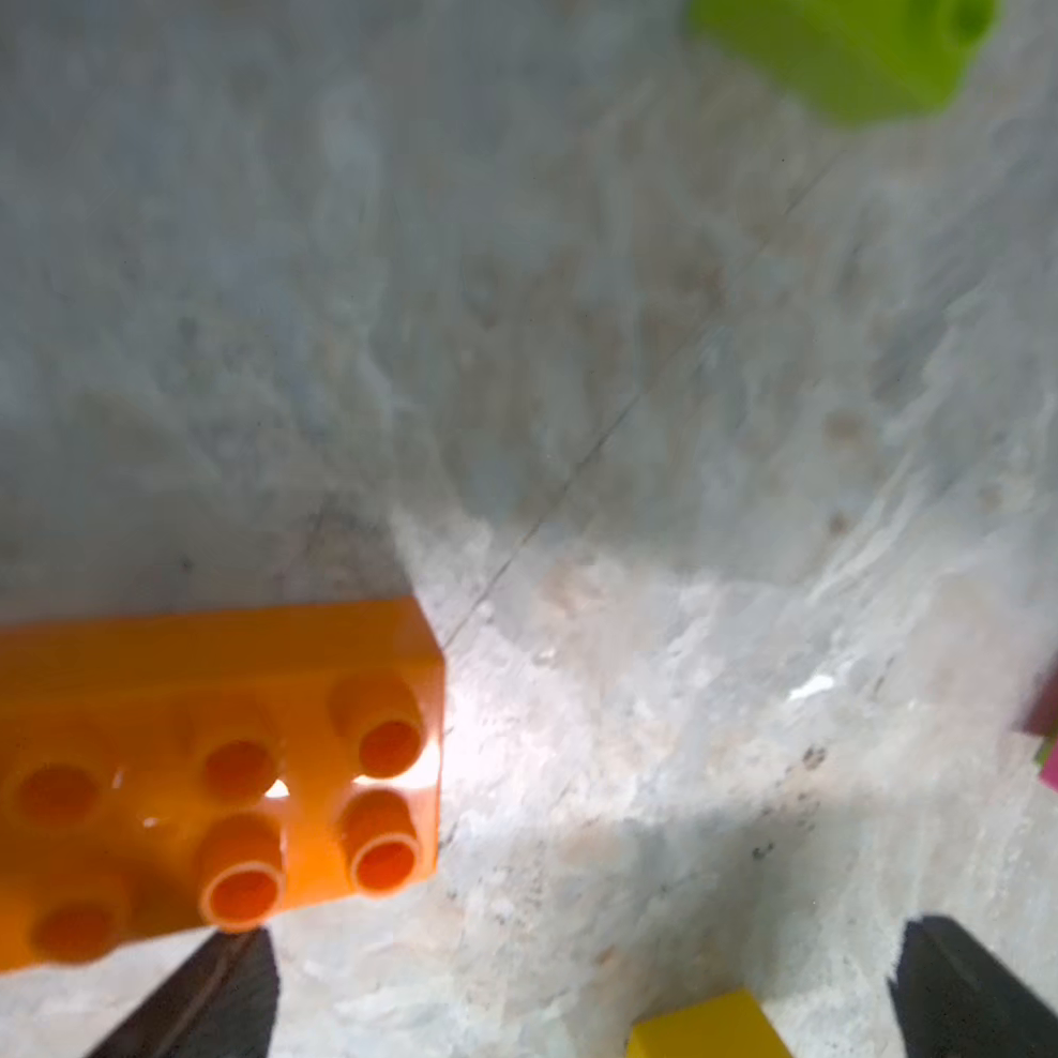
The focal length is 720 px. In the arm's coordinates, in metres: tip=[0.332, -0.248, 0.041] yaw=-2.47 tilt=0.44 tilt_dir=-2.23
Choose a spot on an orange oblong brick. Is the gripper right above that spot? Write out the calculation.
Orange oblong brick: pixel (31, 792)
Going straight down, the gripper lands at: (503, 780)
Error right in the picture ≈ -0.056 m
Error up in the picture ≈ 0.032 m
Picture right, in the arm's axes = (cos(yaw), sin(yaw)) = (cos(-2.47), sin(-2.47)) = (-0.783, -0.622)
Picture up, in the arm's axes = (-sin(yaw), cos(yaw)) = (0.622, -0.783)
Move = error right · picture right + error up · picture up = -0.056 · (-0.783, -0.622) + 0.032 · (0.622, -0.783) = (0.064, 0.010) m
Target = tip + move = (0.332, -0.248) + (0.064, 0.010) = (0.396, -0.238) m
Distance to move = √(0.064² + 0.010²) = 0.065 m
Lined up (within 0.02 m)? 0.065 ≥ 0.02, so no
